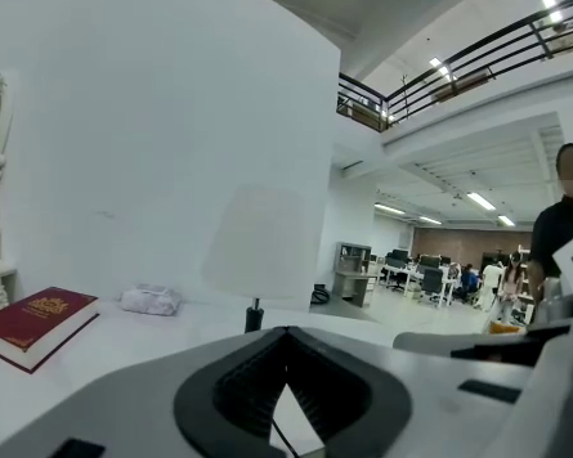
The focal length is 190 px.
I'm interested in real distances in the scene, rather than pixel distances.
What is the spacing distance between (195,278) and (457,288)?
253.45 inches

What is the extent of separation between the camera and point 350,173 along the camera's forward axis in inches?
149.23

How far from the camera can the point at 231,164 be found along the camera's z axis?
652mm

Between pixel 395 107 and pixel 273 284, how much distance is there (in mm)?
4120

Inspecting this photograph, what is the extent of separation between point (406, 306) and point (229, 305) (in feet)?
14.51

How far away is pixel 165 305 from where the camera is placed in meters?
0.49

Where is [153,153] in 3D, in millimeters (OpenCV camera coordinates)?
(-450, -261, 563)

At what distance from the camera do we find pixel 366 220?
4.17 metres

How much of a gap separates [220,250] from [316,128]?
0.69 metres

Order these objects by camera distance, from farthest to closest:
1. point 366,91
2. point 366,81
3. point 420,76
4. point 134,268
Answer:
point 366,81
point 366,91
point 420,76
point 134,268

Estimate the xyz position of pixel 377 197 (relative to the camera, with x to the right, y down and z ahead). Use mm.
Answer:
(2253, -782, 4555)

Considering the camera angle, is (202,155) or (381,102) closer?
(202,155)

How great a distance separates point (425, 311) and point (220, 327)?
4.60 meters

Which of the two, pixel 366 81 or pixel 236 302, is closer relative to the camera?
pixel 236 302

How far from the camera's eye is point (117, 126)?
511 millimetres

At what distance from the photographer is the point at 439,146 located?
2.00 m

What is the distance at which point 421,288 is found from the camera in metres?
4.24

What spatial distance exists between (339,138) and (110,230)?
2755 millimetres

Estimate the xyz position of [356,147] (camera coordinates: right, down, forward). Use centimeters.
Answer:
(101.3, -119.0, 264.7)

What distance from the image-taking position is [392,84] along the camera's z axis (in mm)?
3332

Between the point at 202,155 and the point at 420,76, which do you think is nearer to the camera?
the point at 202,155

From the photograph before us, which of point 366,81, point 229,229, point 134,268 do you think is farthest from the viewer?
point 366,81

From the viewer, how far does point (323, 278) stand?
12.696 ft
